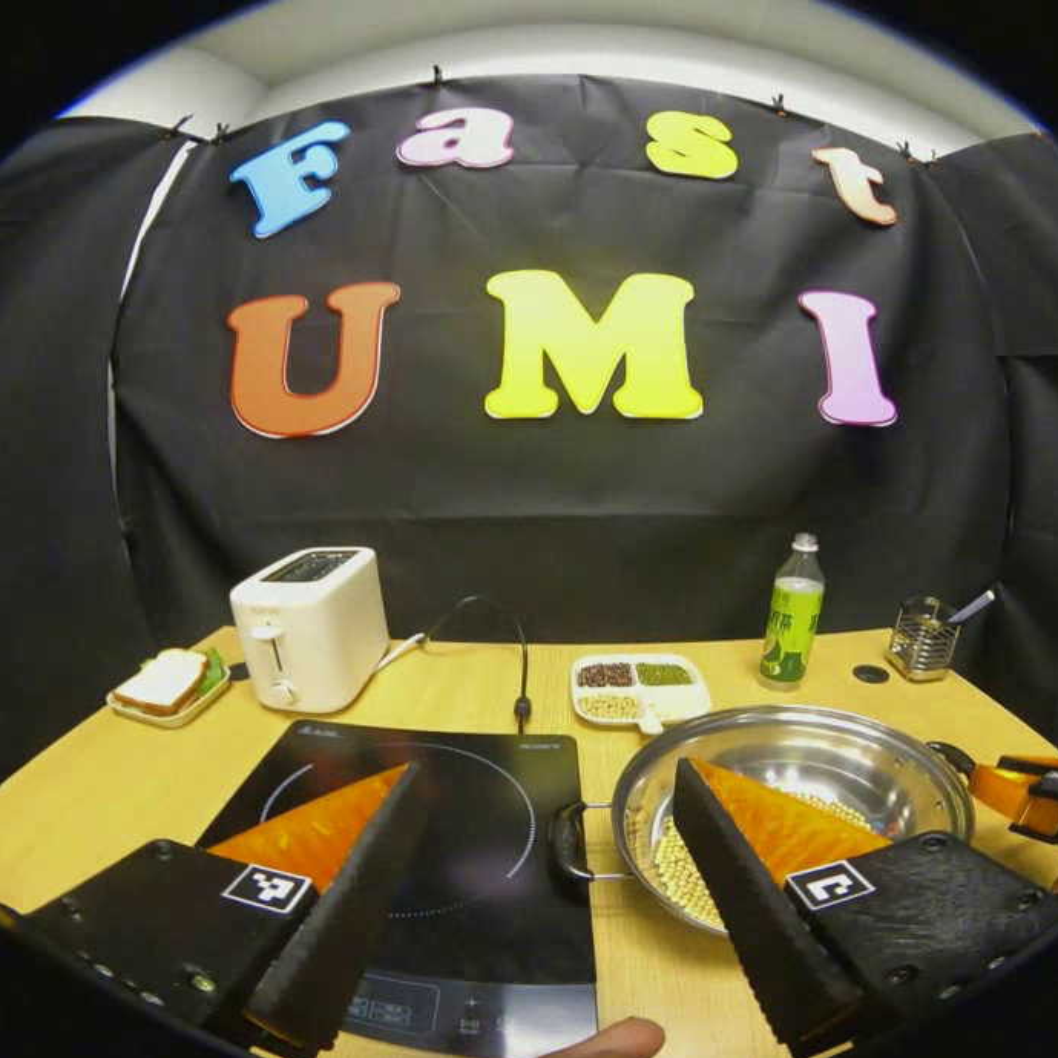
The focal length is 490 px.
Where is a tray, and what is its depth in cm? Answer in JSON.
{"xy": [667, 703], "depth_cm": 46.0}
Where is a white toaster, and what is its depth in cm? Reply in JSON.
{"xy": [307, 607], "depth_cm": 42.0}
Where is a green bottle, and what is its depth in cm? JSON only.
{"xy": [798, 580], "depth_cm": 46.1}
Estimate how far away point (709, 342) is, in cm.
69.4
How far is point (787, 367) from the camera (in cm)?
68.2
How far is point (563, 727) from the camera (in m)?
0.447
